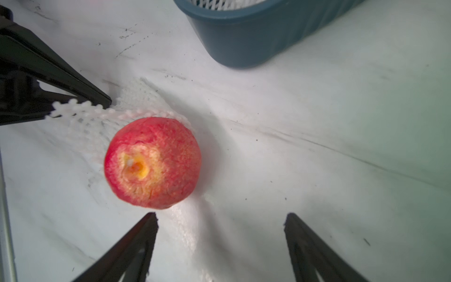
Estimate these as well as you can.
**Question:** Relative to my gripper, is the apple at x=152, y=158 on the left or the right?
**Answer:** Left, that's it.

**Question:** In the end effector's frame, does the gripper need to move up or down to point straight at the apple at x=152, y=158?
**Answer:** Go up.

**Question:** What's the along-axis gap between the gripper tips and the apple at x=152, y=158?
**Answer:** Around 1.6 centimetres forward.

